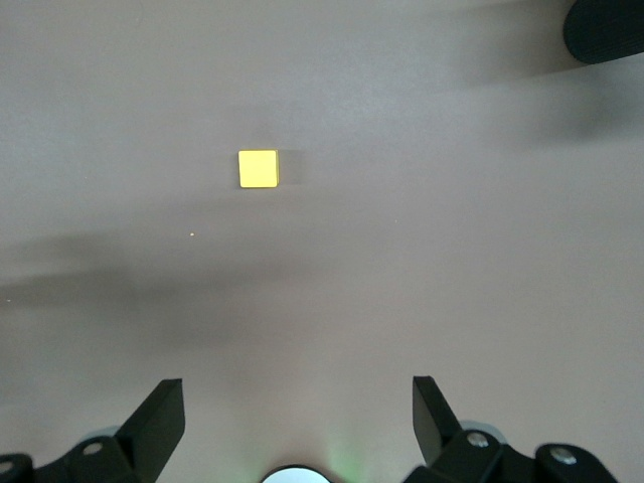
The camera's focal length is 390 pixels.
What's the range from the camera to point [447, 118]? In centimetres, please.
About 56.2 cm.
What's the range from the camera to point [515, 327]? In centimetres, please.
About 64.9 cm.
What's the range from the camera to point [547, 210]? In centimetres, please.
About 60.1 cm.
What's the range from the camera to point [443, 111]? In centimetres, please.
About 56.0 cm.
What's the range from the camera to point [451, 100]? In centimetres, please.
About 55.6 cm.
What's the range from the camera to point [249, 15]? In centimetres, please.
About 52.1 cm.
